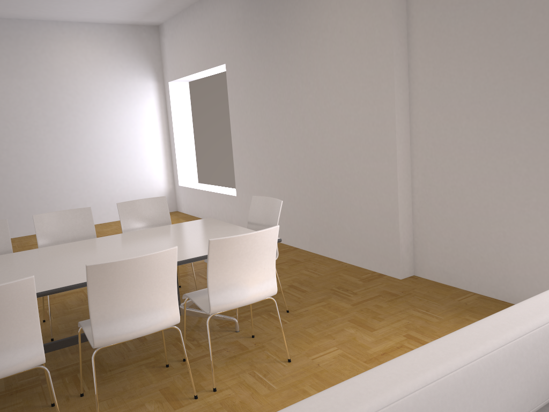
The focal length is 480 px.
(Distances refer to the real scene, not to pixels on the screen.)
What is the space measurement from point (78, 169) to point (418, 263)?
619 cm

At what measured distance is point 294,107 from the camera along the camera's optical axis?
5.57 meters

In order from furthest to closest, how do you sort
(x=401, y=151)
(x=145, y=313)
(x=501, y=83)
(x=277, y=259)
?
(x=277, y=259)
(x=401, y=151)
(x=501, y=83)
(x=145, y=313)

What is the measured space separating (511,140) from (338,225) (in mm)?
2070

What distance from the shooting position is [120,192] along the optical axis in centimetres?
872

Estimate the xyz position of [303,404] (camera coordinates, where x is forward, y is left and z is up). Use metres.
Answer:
(1.16, -0.07, -0.51)

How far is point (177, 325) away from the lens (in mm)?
3815

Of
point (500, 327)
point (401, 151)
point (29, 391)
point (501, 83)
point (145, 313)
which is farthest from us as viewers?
point (401, 151)

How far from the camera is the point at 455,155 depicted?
4.03 m

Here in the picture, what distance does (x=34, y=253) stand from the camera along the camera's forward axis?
3521mm

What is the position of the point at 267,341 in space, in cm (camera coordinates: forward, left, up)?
(342, 5, -105)

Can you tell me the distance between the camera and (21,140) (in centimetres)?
778

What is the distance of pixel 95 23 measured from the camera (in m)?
8.24

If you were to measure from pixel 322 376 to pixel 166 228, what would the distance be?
1.90 metres

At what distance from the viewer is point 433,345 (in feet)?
4.62

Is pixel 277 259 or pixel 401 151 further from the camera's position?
pixel 277 259

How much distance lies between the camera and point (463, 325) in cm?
345

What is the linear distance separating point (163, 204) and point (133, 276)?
2.20m

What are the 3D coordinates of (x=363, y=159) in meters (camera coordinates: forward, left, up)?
(4.72, -0.89, 0.37)

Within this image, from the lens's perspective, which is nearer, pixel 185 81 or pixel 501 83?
pixel 501 83

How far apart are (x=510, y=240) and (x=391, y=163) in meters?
1.22

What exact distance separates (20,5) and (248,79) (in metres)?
3.58

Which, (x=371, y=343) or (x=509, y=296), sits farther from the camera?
(x=509, y=296)
